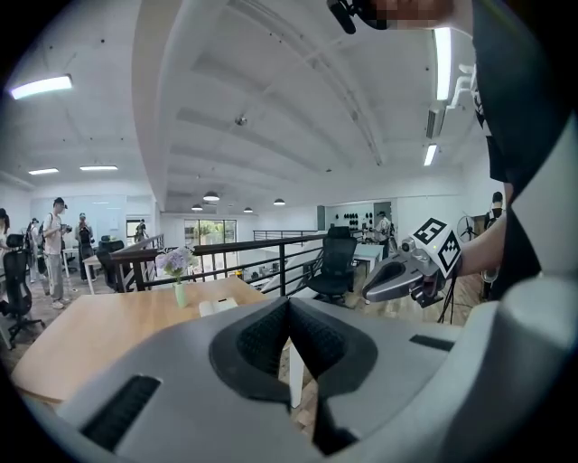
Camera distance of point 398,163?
377 cm or so.
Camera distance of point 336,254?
190 cm or so.
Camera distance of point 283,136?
325 cm or so.
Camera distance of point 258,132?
303 cm or so.
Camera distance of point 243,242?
126 cm or so.
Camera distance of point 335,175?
539 cm or so.
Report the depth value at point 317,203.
Around 612 cm.
